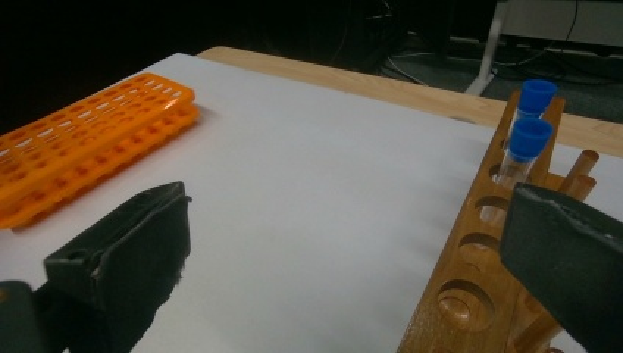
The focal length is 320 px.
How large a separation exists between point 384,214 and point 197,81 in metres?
0.403

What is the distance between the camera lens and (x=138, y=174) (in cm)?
36.7

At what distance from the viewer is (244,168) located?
353mm

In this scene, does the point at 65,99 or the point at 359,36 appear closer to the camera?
the point at 65,99

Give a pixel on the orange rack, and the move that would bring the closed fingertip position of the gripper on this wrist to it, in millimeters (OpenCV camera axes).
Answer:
[81, 158], offset (-246, -25, 215)

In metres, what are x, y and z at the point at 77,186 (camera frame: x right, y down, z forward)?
(-0.248, 0.011, 0.336)

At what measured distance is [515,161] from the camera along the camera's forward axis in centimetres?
16.6

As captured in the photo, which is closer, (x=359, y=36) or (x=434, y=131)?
(x=434, y=131)

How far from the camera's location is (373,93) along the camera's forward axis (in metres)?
0.478

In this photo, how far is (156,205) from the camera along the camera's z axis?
69 mm

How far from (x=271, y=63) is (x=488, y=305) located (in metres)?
0.556

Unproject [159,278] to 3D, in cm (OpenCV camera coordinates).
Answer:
(-3.3, 2.3, 7.0)

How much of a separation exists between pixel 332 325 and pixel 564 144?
32.8 centimetres

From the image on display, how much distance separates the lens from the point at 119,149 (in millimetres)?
368

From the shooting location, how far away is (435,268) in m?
0.150

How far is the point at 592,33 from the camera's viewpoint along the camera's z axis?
126.0cm

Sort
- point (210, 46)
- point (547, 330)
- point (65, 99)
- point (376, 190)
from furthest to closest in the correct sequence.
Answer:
point (210, 46) > point (65, 99) > point (376, 190) > point (547, 330)

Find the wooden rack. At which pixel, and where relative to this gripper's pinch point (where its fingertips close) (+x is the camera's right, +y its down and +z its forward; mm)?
(478, 258), offset (72, 33, 41)
